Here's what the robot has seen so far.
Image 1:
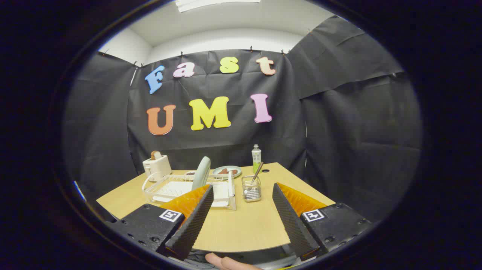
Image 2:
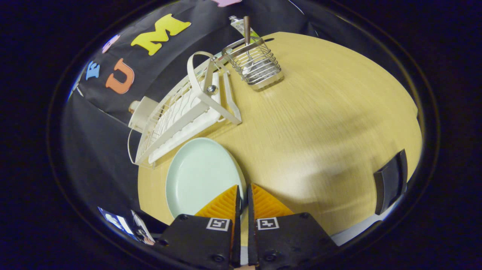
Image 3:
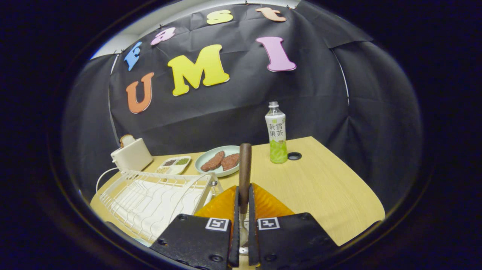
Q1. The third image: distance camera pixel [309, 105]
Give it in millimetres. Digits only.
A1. 572

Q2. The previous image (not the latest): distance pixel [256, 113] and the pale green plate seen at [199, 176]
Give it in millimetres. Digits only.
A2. 160

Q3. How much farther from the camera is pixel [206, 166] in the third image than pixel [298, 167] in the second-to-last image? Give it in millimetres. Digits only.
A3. 277

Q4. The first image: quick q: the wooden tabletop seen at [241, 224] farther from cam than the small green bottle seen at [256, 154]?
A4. Nope

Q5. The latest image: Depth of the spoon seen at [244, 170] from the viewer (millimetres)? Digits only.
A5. 118

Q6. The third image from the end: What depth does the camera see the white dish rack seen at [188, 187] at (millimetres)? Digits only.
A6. 535

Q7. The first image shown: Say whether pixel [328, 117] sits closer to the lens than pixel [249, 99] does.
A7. Yep

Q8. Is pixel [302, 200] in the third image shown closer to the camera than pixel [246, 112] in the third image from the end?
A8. Yep

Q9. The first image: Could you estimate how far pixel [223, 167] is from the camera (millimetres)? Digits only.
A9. 869

